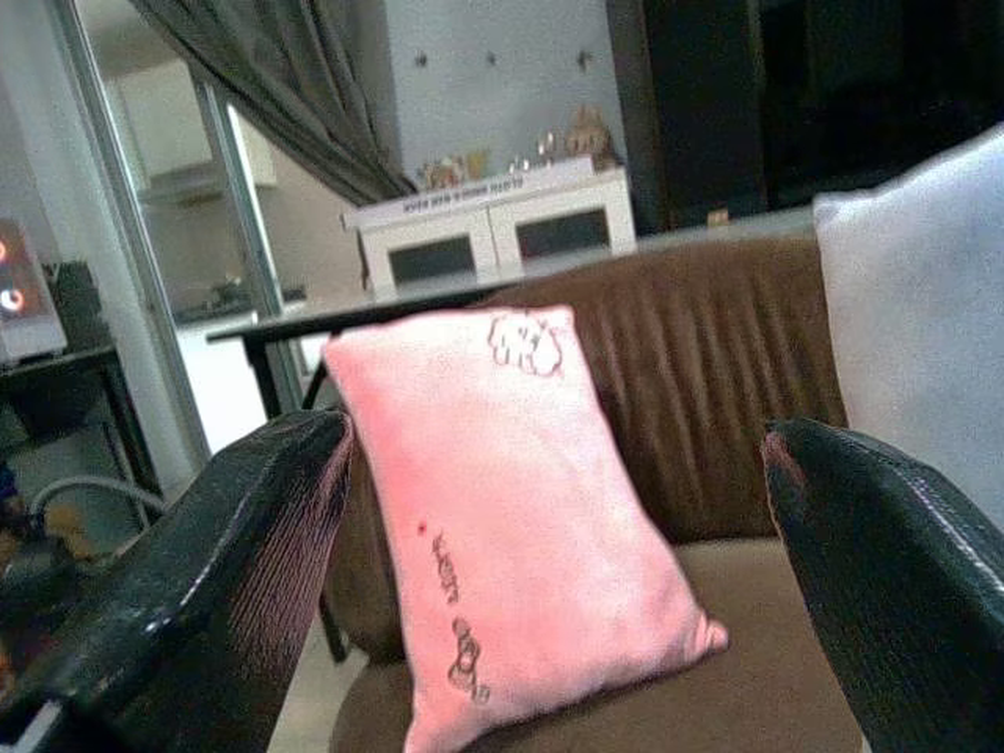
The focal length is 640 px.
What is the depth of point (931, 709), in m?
0.06
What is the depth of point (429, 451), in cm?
55.8
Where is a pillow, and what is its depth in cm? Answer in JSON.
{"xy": [545, 595], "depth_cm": 49.3}
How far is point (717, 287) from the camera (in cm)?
77.5
